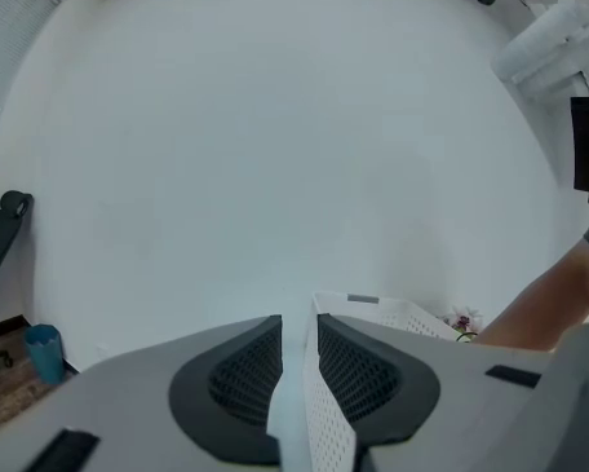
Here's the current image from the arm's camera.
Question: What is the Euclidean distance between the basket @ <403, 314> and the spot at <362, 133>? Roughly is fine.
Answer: I'd say 527 mm.

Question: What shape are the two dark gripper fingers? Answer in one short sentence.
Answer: They are roughly triangular, narrowing towards their tips.

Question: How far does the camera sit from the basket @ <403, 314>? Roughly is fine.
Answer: Its depth is about 464 mm.

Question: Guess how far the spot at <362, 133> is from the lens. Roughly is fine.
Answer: About 517 mm.

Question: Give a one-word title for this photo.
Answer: Gripper

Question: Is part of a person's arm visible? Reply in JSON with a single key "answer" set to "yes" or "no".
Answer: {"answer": "yes"}

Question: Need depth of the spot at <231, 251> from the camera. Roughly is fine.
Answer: 551 mm or so.

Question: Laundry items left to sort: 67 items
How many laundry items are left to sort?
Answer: 67 items

